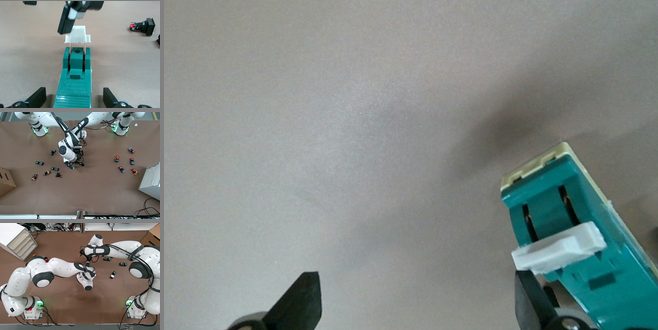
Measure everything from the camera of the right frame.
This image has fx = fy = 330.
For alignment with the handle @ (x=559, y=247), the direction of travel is right.
